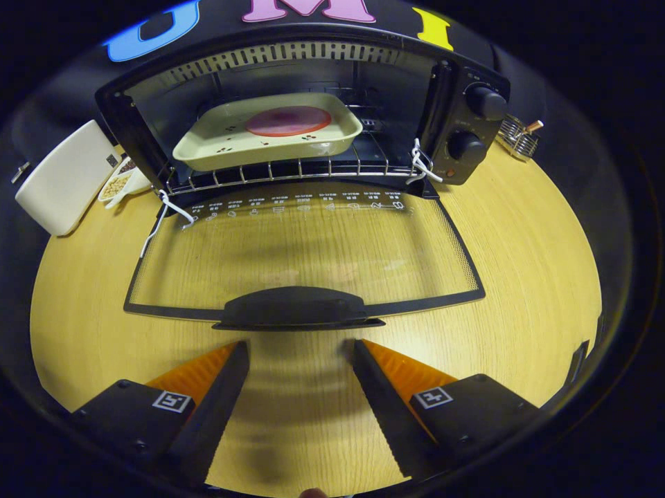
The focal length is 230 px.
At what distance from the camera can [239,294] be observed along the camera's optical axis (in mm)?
167

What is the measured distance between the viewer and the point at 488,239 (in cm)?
21.9

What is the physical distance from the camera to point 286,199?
22.2 centimetres

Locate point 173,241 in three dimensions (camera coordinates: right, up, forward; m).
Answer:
(-0.161, 0.011, 0.192)

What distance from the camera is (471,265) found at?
198mm

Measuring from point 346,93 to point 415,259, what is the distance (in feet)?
0.925

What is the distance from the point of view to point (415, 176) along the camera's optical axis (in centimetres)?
19.1

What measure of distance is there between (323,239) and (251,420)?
0.186 meters

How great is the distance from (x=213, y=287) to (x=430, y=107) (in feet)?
0.834

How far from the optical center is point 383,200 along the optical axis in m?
0.230

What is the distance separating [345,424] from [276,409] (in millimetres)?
53

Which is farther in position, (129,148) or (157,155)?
(157,155)

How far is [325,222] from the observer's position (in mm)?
210

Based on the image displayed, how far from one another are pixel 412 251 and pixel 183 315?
0.700 ft

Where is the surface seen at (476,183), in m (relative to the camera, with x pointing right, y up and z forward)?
(0.216, 0.110, 0.273)

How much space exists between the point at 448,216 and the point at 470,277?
8.1 centimetres

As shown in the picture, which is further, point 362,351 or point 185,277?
point 185,277

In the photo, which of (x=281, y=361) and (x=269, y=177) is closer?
(x=281, y=361)

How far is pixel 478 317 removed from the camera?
0.172 metres

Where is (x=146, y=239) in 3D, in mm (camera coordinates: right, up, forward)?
(-202, 15, 189)

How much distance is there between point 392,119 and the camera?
21.3 centimetres
